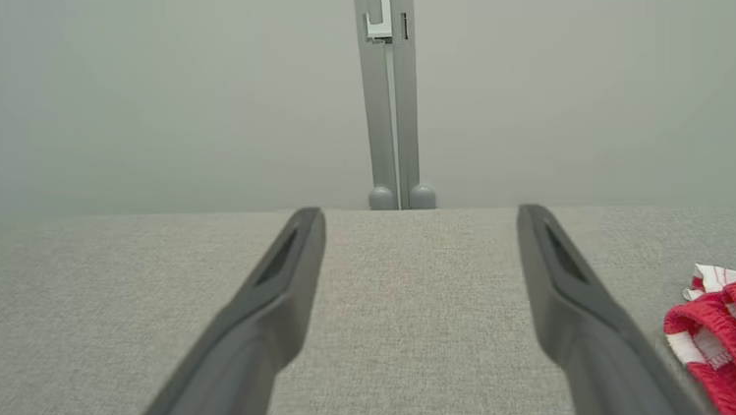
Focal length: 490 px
Find the distance between point (580, 99) and the camera. In millimetres, please. Leave out the unit. 681
does point (189, 32) sit further than 500 millimeters away from the lens
Return a boolean. true
Camera distance of point (496, 351)? In millimetres, please. Leave out the unit. 297
Which lies at a shorter distance from the camera: point (581, 195) or point (716, 302)? point (716, 302)
Looking from the camera, how much further away is point (223, 131) than point (639, 248)? In millimetres, please. Leave out the unit. 393
How far is point (223, 131) from point (639, 248)? In millimetres, please. Leave out the unit. 613
